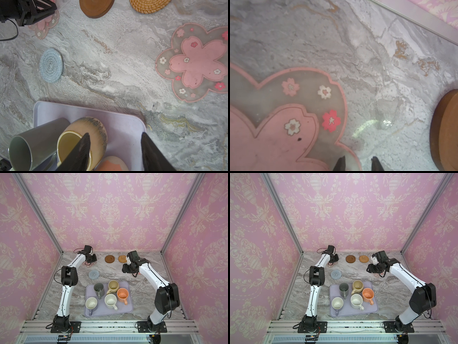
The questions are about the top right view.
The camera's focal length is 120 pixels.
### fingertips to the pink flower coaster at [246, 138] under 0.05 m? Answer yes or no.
no

